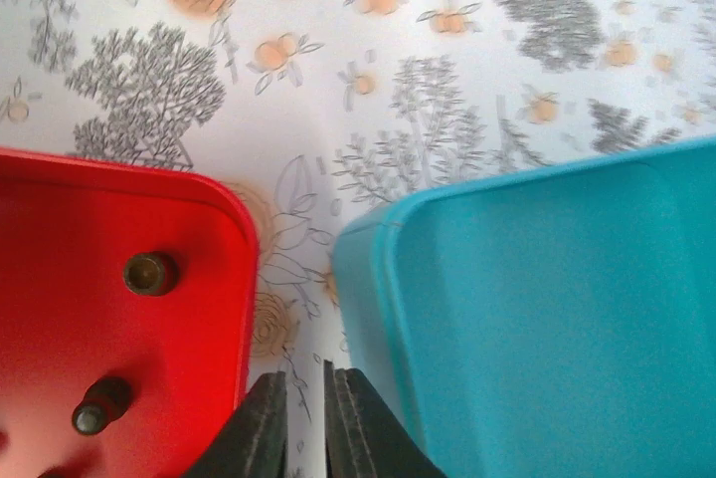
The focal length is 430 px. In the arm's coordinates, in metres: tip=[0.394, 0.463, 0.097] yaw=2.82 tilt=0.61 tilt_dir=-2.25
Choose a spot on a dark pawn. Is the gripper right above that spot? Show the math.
Dark pawn: pixel (106, 400)
Where the gripper would land: (314, 394)
Gap right in the picture ≈ -0.057 m
Gap up in the picture ≈ -0.013 m
Picture right, in the arm's axes = (cos(yaw), sin(yaw)) = (cos(2.82), sin(2.82)) = (-0.949, 0.316)
Picture up, in the arm's axes = (-sin(yaw), cos(yaw)) = (-0.316, -0.949)
Move = gap right × picture right + gap up × picture up = -0.057 × (-0.949, 0.316) + (-0.013) × (-0.316, -0.949) = (0.058, -0.006) m
Target = tip + move = (0.394, 0.463) + (0.058, -0.006) = (0.452, 0.457) m
Distance to move = √(0.058² + (-0.006)²) = 0.058 m
Lined up (within 0.02 m)? 0.058 ≥ 0.02, so no
